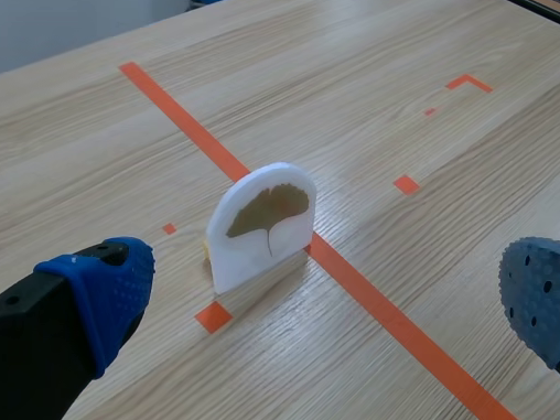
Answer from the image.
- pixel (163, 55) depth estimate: 0.52 m.
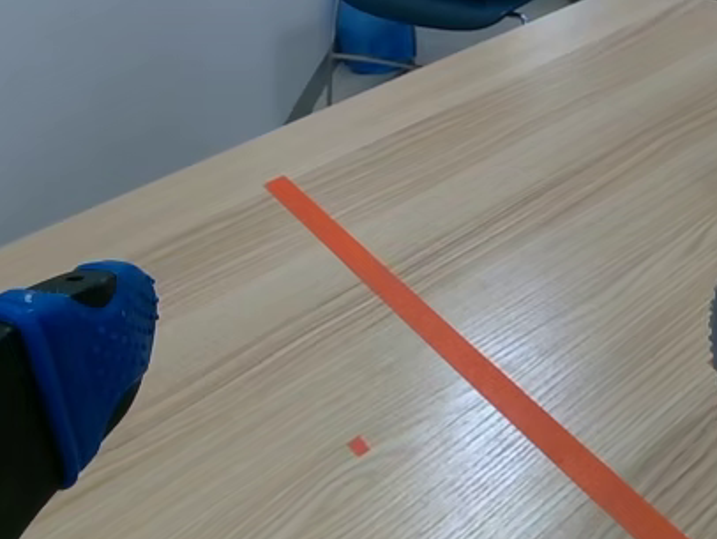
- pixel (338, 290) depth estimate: 0.45 m.
